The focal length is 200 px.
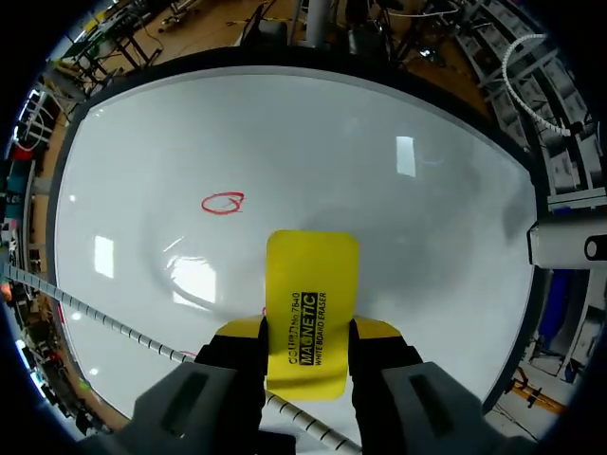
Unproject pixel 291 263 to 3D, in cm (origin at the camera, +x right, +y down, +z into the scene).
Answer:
(-0.8, 1.4, 9.3)

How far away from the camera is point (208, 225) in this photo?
150 millimetres

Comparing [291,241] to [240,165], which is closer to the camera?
[291,241]

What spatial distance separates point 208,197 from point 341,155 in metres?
0.12

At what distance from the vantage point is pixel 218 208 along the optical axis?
0.495 ft

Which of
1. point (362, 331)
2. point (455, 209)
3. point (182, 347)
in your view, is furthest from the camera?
point (455, 209)

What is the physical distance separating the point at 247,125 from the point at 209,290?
0.15 m

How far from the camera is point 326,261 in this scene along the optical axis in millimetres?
94

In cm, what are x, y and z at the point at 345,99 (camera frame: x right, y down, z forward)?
(3.6, -12.9, 16.1)

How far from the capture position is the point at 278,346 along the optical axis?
8.9 cm

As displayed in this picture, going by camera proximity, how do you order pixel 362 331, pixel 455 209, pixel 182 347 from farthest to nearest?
pixel 455 209 > pixel 182 347 > pixel 362 331

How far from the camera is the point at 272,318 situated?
0.295 ft

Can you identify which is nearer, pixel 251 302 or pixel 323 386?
pixel 323 386

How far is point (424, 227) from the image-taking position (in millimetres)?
162

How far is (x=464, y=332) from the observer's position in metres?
0.16

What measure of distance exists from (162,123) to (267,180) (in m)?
0.15

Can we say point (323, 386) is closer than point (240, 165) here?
Yes

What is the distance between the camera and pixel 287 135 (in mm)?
156

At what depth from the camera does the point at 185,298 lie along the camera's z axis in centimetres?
14.6

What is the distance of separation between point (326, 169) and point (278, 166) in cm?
3.9

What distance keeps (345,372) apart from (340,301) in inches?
1.69

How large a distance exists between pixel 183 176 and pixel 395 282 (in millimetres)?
209

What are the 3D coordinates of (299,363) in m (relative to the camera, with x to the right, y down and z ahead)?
(-0.005, 0.068, 0.088)
